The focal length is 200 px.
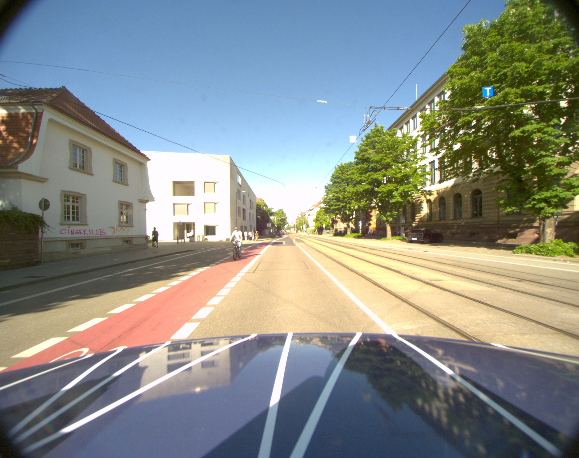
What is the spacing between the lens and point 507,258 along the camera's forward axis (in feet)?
36.5

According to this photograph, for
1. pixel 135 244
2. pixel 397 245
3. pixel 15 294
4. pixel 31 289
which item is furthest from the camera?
pixel 397 245

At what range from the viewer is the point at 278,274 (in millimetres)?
7952

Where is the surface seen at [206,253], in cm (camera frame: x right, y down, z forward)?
(-669, 176, 1607)

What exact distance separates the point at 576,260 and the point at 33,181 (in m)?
26.3

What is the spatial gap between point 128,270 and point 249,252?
8.00 m

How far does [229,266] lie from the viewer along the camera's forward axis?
10.1 meters

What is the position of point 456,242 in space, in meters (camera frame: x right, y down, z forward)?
(16.91, 1.19, 20.77)

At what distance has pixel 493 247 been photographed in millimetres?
16369

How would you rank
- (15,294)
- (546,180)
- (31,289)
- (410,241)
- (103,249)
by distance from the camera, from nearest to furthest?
(15,294) → (31,289) → (546,180) → (103,249) → (410,241)

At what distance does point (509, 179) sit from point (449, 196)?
13119 mm

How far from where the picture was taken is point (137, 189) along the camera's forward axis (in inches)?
680

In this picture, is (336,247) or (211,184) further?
(211,184)

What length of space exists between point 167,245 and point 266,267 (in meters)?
18.4

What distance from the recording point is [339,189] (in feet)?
129

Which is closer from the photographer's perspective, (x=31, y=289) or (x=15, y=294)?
(x=15, y=294)

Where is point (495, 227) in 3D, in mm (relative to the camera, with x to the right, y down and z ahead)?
(18568, -358, 18450)

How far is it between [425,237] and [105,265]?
25.3 meters

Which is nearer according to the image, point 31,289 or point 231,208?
point 31,289

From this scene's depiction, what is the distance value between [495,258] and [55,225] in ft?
78.7

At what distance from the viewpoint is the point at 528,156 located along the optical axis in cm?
978

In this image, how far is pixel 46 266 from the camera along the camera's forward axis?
10002 mm

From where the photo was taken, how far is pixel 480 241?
1981 centimetres
